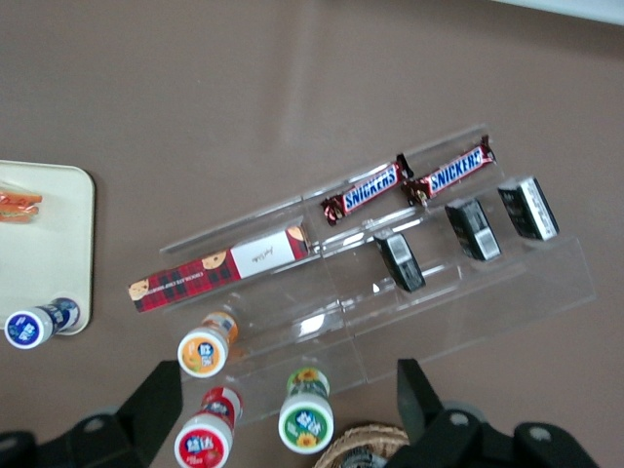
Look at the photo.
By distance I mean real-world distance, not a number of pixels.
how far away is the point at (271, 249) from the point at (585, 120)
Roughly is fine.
Approx. 51 cm
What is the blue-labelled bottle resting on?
The pale tray's edge
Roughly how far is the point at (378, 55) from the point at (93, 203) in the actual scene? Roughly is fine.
Approx. 49 cm
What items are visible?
There are two wrapped candy bars, three small dark boxes, a long plaid package, four small white-capped bottles, a clear compartment tray, a pale tray with an orange item, and part of a woven basket.
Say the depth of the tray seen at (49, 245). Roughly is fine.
Approx. 59 cm
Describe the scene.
A clear plastic compartment tray sits at an angle on a brownish-grey surface, with candy bars, small dark boxes and a long plaid package on it. Small bottles with colourful lid labels are near its lower left side, and a pale tray is at the left edge. Black gripper fingers show at the bottom, with part of a woven basket between them.
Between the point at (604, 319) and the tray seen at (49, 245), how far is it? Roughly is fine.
Approx. 89 cm
